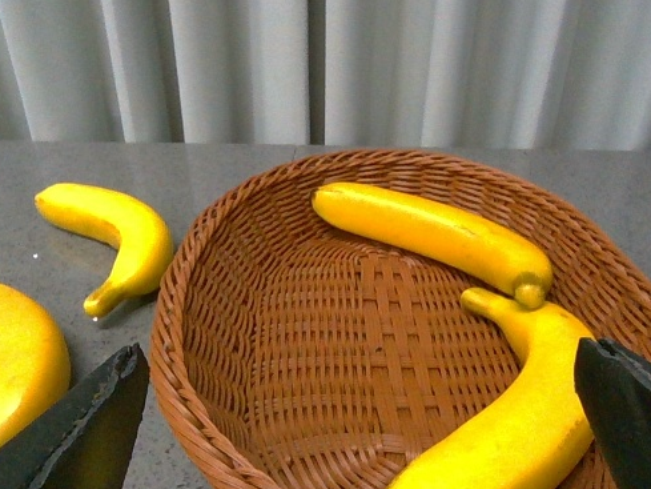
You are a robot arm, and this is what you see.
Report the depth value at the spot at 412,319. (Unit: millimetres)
341 millimeters.
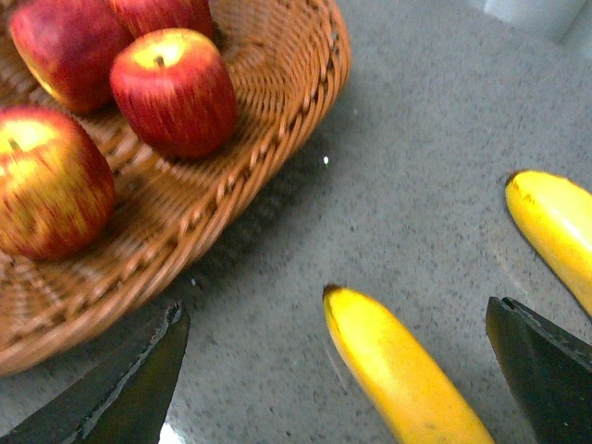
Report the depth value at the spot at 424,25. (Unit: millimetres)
356 millimeters.
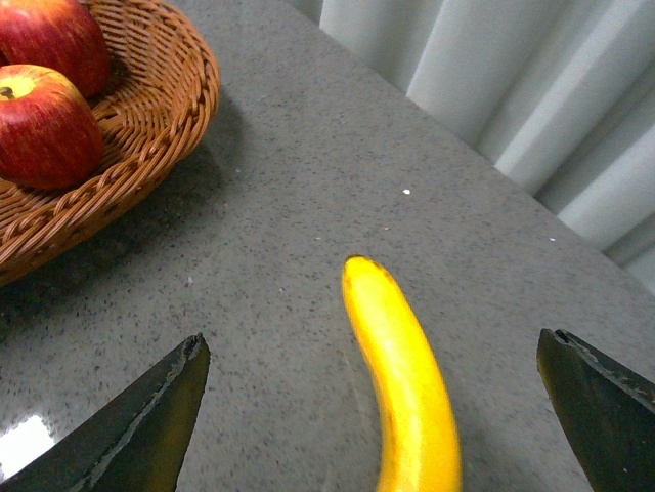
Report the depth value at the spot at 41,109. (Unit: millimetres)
227 millimeters.
